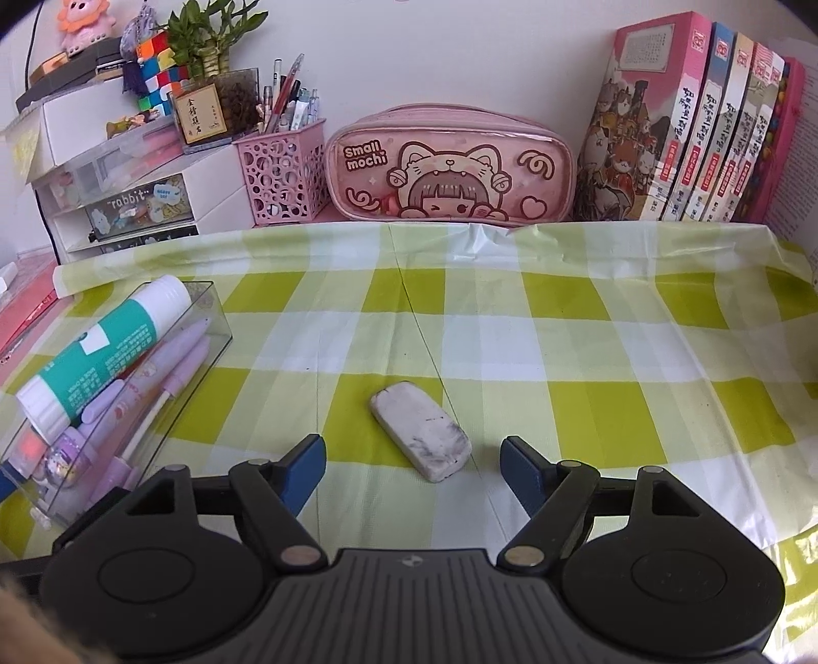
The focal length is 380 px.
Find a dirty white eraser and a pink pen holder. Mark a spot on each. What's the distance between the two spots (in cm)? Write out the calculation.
Dirty white eraser: pixel (420, 432), depth ≈ 16.0 cm
Pink pen holder: pixel (281, 173), depth ≈ 33.0 cm
Gap in the image plane ≈ 24.9 cm
Depth gap = 33.0 - 16.0 = 17.0 cm
Total distance = √(gap in the image plane² + depth gap²) = √(24.9² + 17.0²) = 30.1 cm
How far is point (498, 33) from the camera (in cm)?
26.8
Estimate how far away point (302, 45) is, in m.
0.29
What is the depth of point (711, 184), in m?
0.19
